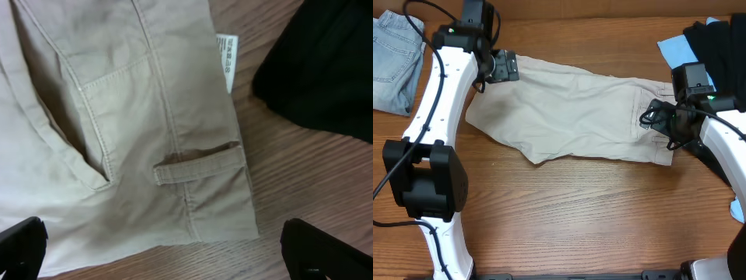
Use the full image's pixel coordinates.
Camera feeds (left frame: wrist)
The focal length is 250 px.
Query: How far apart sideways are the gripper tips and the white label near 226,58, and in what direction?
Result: 45 mm to the right
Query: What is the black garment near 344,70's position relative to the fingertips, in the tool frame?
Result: 121 mm to the right; 43 mm up; 101 mm forward
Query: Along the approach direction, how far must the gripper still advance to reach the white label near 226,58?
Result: 118 mm
